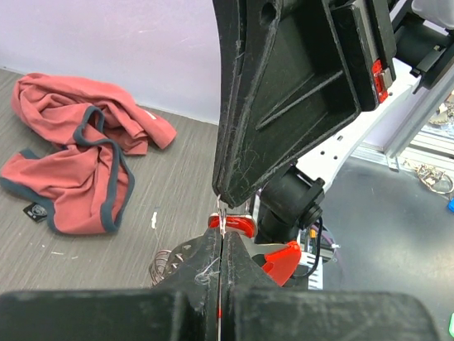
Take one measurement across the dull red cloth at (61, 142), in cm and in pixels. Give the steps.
Physical size ≈ 23.1 cm
Endpoints: (19, 116), (132, 186)
Size in the image = √((132 - 19)² + (186 - 116)²) = 133 px
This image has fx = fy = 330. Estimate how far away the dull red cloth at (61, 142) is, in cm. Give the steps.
Depth = focal length × physical size / size in the image = 330 × 23.1 / 133 = 57.3 cm
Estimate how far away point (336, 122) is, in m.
0.16
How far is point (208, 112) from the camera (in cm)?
76.0
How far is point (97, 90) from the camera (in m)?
0.59
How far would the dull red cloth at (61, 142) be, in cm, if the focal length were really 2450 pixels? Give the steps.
Depth = focal length × physical size / size in the image = 2450 × 23.1 / 133 = 425.5 cm
